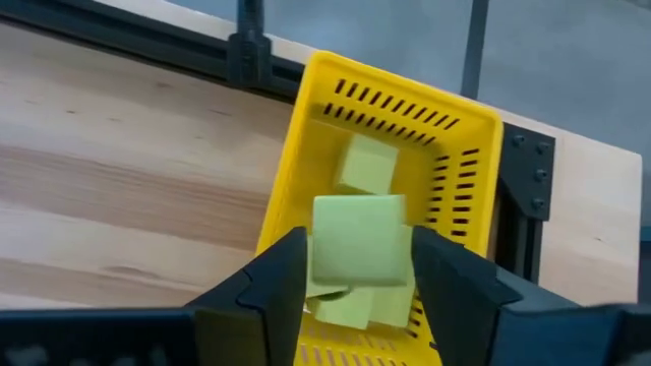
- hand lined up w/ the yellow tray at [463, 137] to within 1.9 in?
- nope
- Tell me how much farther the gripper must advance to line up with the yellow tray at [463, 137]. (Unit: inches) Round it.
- Around 4 in forward.
